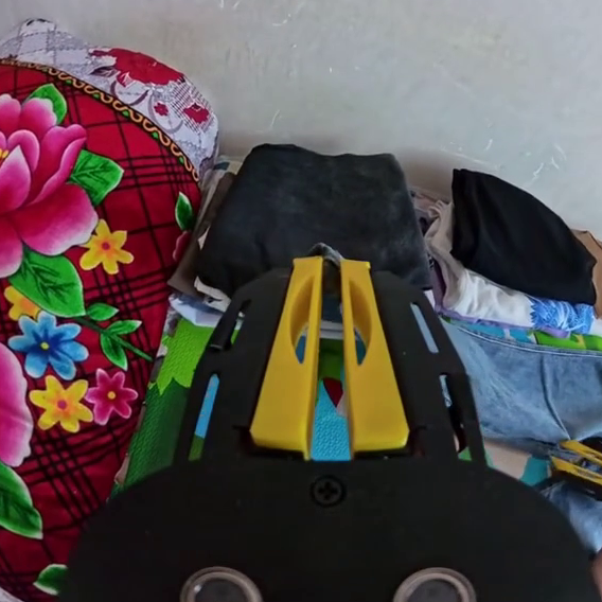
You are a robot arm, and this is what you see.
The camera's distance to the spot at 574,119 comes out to 401mm.
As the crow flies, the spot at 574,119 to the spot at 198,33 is 839mm.
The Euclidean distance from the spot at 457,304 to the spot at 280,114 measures 516mm.
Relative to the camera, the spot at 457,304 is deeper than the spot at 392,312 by 367mm.
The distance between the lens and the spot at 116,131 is 343mm.
